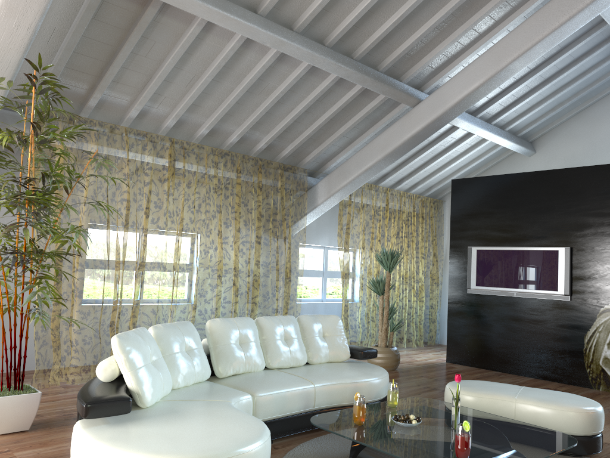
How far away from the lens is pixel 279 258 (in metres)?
11.8

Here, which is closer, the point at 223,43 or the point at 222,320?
the point at 222,320

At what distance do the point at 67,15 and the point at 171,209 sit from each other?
6.68 metres

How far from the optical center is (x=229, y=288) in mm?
11146

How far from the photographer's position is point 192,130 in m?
6.00

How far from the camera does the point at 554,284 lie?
643cm

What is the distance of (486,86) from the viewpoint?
5.73 meters

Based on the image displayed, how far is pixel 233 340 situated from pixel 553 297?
4.34 m

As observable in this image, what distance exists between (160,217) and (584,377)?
26.0 ft

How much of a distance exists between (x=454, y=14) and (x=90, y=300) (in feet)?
25.7

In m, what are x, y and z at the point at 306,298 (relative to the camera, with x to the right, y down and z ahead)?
(0.02, 1.13, 8.57)

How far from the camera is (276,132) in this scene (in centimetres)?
637

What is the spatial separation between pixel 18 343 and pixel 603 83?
324 inches

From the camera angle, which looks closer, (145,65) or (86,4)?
(86,4)

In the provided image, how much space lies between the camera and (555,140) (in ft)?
27.1

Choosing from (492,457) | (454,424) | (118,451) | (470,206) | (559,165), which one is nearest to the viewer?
(118,451)

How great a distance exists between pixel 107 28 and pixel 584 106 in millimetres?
6799

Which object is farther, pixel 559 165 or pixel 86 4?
pixel 559 165

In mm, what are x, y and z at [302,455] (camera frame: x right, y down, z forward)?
(-13, 1446, 3371)

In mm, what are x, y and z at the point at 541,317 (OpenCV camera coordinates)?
(2936, 1097, 6551)

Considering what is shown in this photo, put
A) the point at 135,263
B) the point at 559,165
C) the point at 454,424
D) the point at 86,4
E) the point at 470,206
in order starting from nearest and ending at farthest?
the point at 454,424 < the point at 86,4 < the point at 470,206 < the point at 559,165 < the point at 135,263

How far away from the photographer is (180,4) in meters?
4.11

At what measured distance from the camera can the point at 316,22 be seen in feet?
16.5
